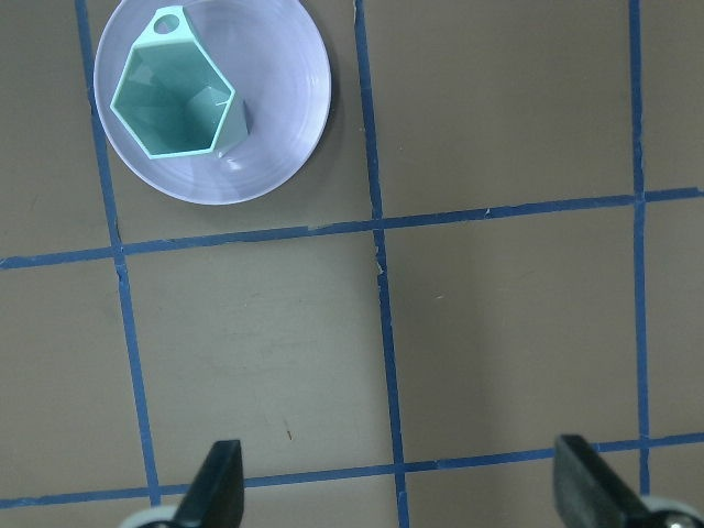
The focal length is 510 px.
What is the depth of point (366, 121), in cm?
46.1
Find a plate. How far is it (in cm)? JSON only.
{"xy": [265, 44], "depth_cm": 45.1}
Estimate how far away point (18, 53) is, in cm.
45.1
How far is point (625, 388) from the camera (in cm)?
49.3
